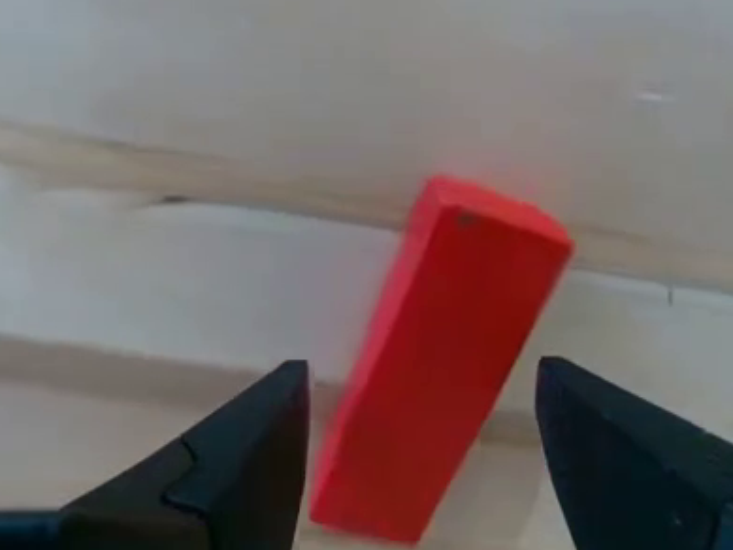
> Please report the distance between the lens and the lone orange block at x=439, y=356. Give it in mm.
113mm.
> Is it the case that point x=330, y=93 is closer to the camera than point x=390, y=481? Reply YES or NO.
YES.
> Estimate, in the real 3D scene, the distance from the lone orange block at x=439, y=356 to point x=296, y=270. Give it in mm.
32mm.
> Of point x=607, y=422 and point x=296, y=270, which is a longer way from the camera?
Point x=296, y=270.
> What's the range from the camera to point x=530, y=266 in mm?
105mm.
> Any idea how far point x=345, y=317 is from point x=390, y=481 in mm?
36mm.
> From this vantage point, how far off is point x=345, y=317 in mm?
124mm.
